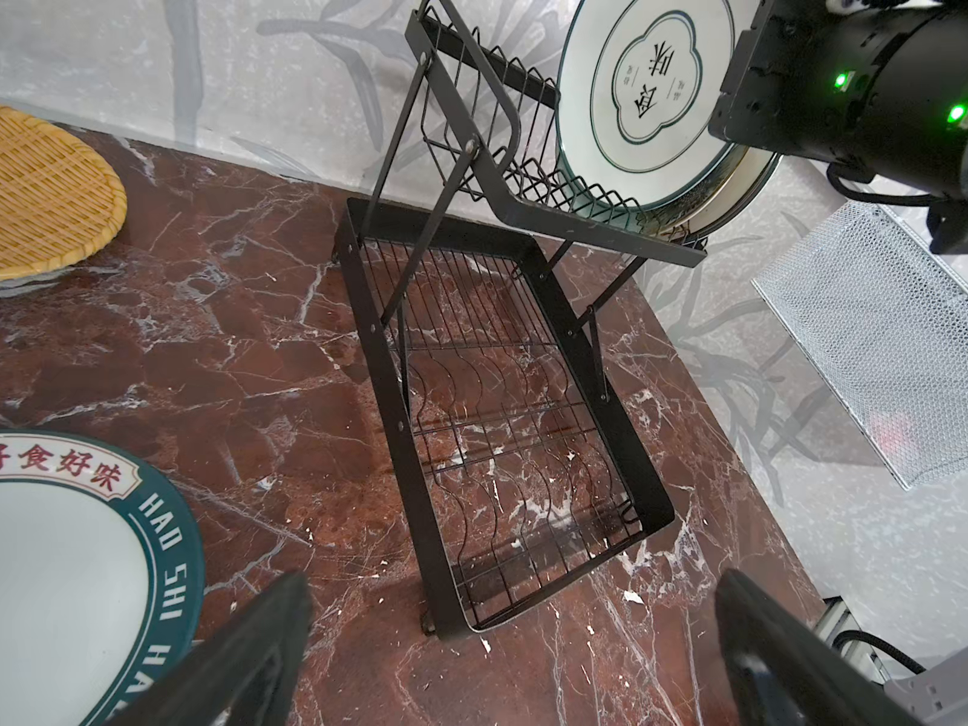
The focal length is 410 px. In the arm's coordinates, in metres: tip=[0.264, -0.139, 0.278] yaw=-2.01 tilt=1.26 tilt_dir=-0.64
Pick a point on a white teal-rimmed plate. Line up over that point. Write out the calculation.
White teal-rimmed plate: pixel (69, 561)
Going straight down, the gripper lands at: (296, 696)
Gap right in the picture ~ -0.145 m
Gap up in the picture ~ 0.053 m
Picture right, in the arm's axes = (cos(yaw), sin(yaw)) = (cos(-2.01), sin(-2.01)) = (-0.425, -0.905)
Picture up, in the arm's axes = (-sin(yaw), cos(yaw)) = (0.905, -0.425)
Move = gap right * picture right + gap up * picture up = -0.145 * (-0.425, -0.905) + 0.053 * (0.905, -0.425) = (0.110, 0.109) m
Target = tip + move = (0.264, -0.139) + (0.110, 0.109) = (0.374, -0.030) m
Length of the move = sqrt(0.110**2 + 0.109**2) = 0.155 m
Already lined up (within 0.02 m)? 0.155 >= 0.02, so no
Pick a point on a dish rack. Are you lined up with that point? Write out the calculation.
Dish rack: pixel (529, 482)
Going straight down, the gripper lands at: (296, 696)
Gap right in the picture ~ 0.184 m
Gap up in the picture ~ 0.186 m
Picture right, in the arm's axes = (cos(yaw), sin(yaw)) = (cos(-2.01), sin(-2.01)) = (-0.425, -0.905)
Picture up, in the arm's axes = (-sin(yaw), cos(yaw)) = (0.905, -0.425)
Move = gap right * picture right + gap up * picture up = 0.184 * (-0.425, -0.905) + 0.186 * (0.905, -0.425) = (0.090, -0.246) m
Target = tip + move = (0.264, -0.139) + (0.090, -0.246) = (0.354, -0.385) m
Length of the move = sqrt(0.090**2 + (-0.246)**2) = 0.262 m
Lined up (within 0.02 m)? 0.262 >= 0.02, so no
